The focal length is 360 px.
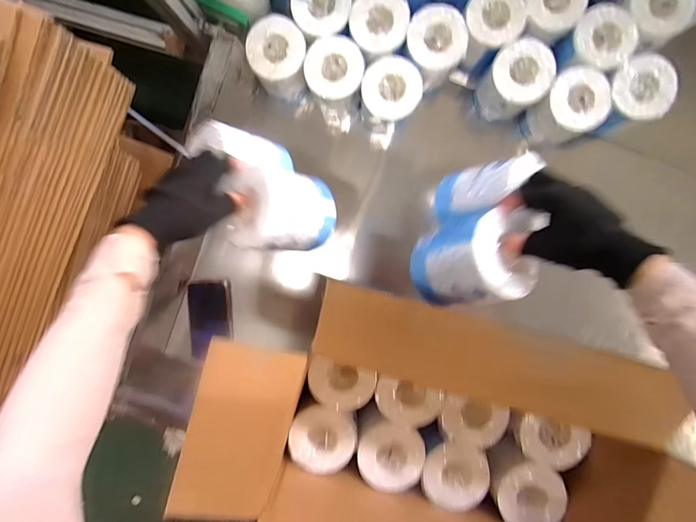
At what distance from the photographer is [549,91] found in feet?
1.873

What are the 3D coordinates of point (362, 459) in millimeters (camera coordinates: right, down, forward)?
(21, 281, 515)

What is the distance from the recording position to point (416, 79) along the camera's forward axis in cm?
57.2

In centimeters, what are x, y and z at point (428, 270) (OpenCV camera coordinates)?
(9.3, 1.1, 42.0)

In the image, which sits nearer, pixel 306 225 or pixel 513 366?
pixel 306 225

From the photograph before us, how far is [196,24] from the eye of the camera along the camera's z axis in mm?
573

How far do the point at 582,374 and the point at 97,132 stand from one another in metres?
0.637

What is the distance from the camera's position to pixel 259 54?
1.909ft

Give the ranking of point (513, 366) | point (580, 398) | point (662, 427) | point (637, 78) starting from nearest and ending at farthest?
point (662, 427), point (580, 398), point (513, 366), point (637, 78)

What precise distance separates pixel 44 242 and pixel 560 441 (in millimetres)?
717

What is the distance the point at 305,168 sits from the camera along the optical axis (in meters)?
0.790

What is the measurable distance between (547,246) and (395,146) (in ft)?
1.792

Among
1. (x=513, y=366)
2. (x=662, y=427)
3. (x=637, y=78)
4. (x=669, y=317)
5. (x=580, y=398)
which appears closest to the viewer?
(x=669, y=317)

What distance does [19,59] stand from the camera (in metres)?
0.347

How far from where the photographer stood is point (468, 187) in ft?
1.452

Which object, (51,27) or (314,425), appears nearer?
(51,27)

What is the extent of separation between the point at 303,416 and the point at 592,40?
71.9 centimetres

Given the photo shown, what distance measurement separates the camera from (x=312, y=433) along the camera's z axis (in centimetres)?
51.1

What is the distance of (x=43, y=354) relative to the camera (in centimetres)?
29.5

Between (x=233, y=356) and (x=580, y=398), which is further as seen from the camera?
(x=580, y=398)

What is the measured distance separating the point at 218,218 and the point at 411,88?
1.233 feet

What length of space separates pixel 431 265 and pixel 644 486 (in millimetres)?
368

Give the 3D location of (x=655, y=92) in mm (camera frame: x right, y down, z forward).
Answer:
(474, -259, 562)
